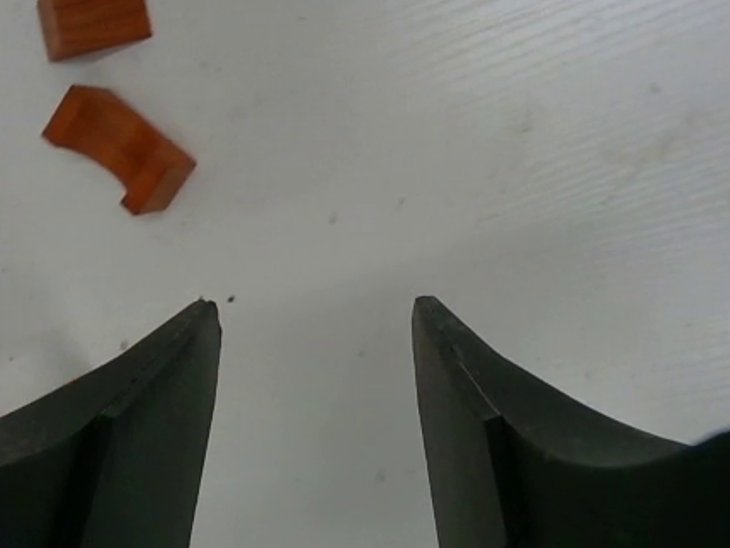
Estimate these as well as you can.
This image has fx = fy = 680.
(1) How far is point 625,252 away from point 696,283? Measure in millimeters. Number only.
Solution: 31
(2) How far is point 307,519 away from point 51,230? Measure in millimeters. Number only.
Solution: 195
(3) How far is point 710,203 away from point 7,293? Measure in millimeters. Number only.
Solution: 341
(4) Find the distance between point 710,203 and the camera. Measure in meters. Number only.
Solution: 0.273
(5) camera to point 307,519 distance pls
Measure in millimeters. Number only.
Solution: 341
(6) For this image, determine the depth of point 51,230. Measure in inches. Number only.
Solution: 13.3
